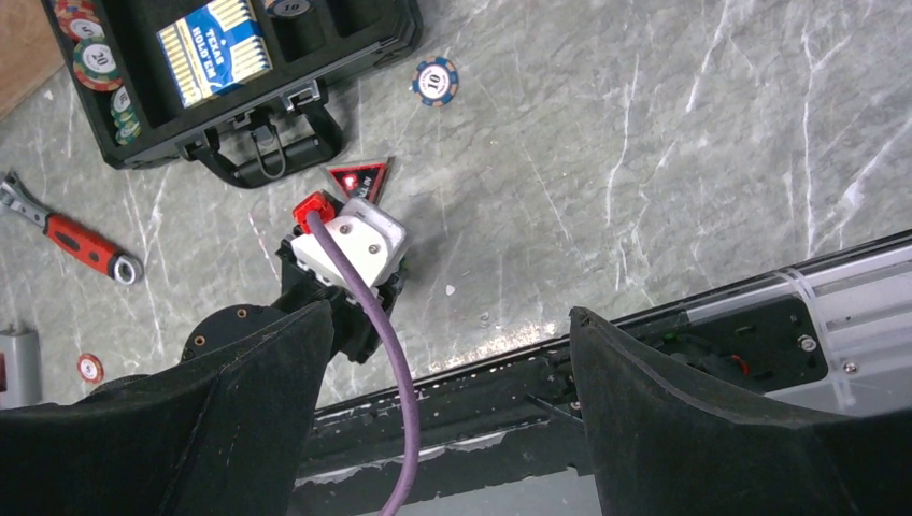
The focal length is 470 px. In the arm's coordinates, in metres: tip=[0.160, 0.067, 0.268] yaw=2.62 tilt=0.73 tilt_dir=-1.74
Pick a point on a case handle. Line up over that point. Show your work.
Case handle: at (269, 161)
Where the gripper would land: (550, 220)
Offset right in the picture ≈ -0.255 m
Offset up in the picture ≈ 0.048 m
Picture right, in the arm's axes = (cos(yaw), sin(yaw)) = (cos(2.62), sin(2.62)) = (-0.867, 0.498)
Picture up, in the arm's axes = (-sin(yaw), cos(yaw)) = (-0.498, -0.867)
Move = offset right * picture right + offset up * picture up = -0.255 * (-0.867, 0.498) + 0.048 * (-0.498, -0.867) = (0.197, -0.169) m
Goal = tip + move = (0.160, 0.067) + (0.197, -0.169) = (0.357, -0.102) m
Length of the move = sqrt(0.197^2 + (-0.169)^2) = 0.260 m
Lined up already (within 0.02 m)? 0.260 >= 0.02, so no
